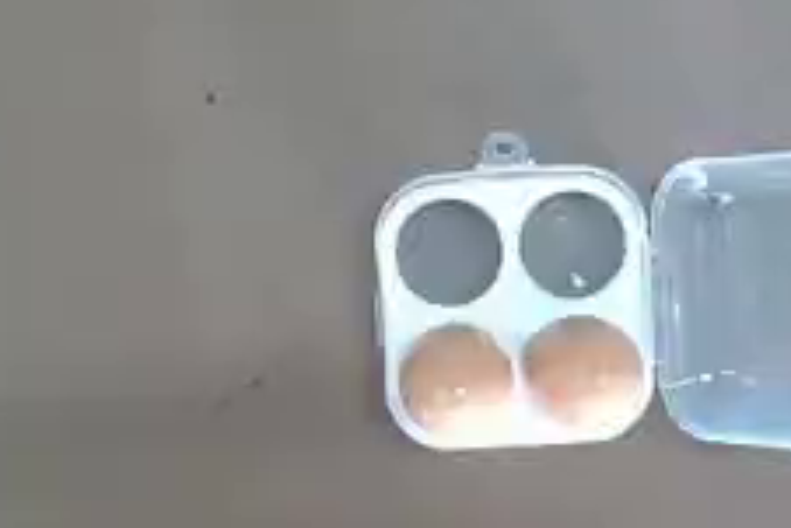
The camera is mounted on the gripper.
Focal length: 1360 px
Question: When grasped by the same hand, would the lid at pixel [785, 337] stick out further from the fingers than the brown egg at pixel [586, 365]?
Answer: yes

Question: As a shutter curtain closes across the frame starting from the right, which is hidden last, the lid or the brown egg at pixel [586, 365]?
Answer: the brown egg

Question: If your backpack had only a little room left, which would be easier to squeeze in: the brown egg at pixel [586, 365] or the lid?
Answer: the brown egg

Question: On which side should I place a label so it stays clear of the lid, left or right?
Answer: left

Question: To get the brown egg at pixel [586, 365] out of the picture by the shortest sideways route, do I slide it right or left?
Answer: right

